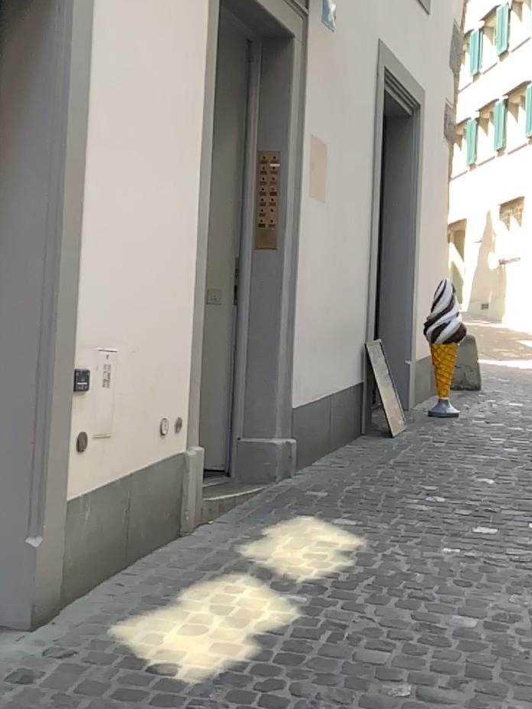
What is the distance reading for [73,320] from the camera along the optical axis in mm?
3942

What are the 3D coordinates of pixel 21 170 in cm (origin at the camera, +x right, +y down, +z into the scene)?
(-77, -58, 384)

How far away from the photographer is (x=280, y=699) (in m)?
3.29

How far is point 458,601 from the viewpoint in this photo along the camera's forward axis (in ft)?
13.7

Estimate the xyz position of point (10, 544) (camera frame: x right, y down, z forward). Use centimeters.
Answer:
(-79, 58, 381)

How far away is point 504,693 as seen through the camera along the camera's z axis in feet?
11.1

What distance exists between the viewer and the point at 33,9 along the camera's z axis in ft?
12.6

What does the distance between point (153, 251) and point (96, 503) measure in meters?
0.96

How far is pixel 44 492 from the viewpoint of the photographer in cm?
384

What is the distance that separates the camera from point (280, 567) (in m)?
4.54

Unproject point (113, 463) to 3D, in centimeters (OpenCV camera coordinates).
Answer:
(-54, 38, 437)

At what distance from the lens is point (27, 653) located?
3560 mm

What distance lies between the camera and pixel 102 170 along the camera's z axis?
4.08 m
